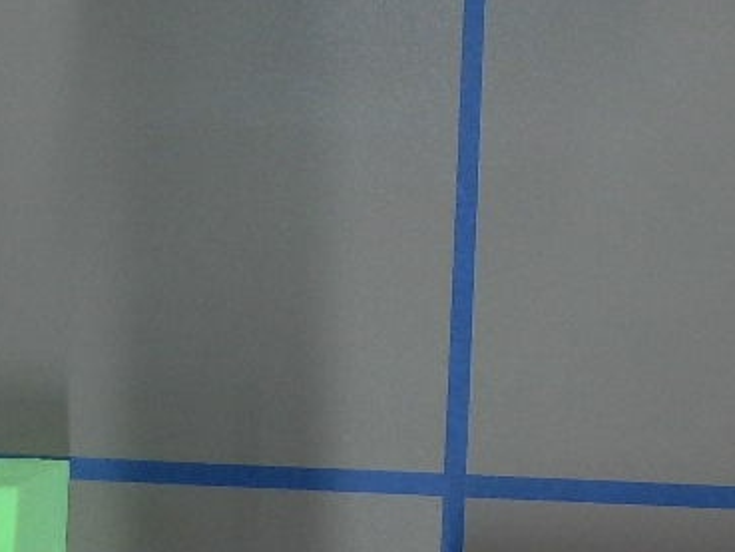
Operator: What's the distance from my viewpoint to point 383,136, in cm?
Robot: 41.9 cm
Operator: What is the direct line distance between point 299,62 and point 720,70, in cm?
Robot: 19.4 cm
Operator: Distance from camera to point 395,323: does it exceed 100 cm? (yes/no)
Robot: no
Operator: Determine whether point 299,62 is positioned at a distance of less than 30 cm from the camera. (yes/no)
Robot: no
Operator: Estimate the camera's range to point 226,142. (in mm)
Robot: 423 mm
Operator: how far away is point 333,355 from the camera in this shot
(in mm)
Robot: 420 mm
